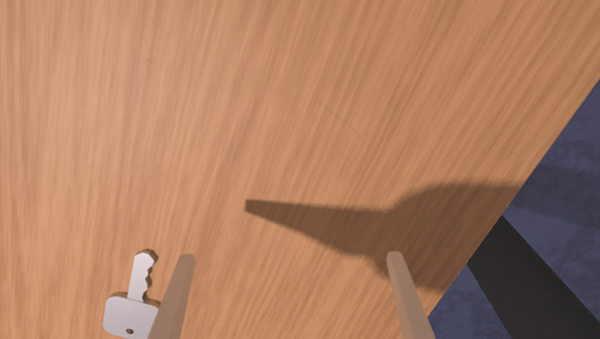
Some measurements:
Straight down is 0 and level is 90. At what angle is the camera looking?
About 25 deg.
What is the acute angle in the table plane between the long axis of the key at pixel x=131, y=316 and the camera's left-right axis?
About 71 deg.
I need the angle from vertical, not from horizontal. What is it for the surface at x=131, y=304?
About 89 deg.
